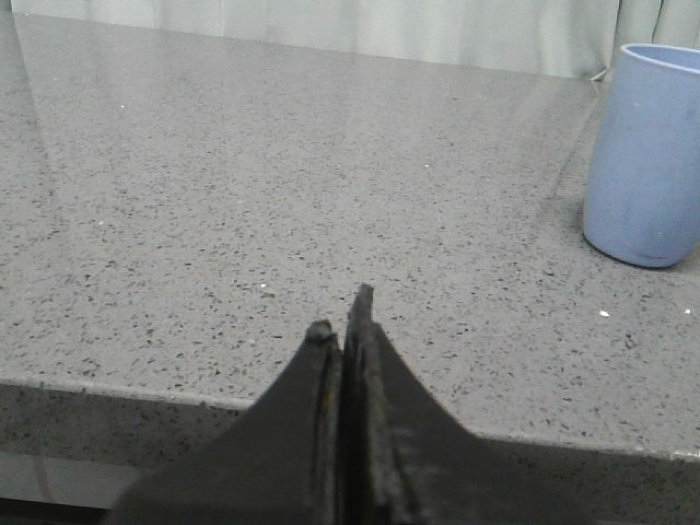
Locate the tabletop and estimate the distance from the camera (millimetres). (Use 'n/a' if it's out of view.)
(275,187), 338 millimeters
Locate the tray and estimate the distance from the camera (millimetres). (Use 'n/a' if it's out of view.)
n/a
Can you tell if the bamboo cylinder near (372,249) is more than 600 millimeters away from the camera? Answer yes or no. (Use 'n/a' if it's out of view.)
n/a
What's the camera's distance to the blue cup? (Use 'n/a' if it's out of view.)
Roughly 266 millimeters.
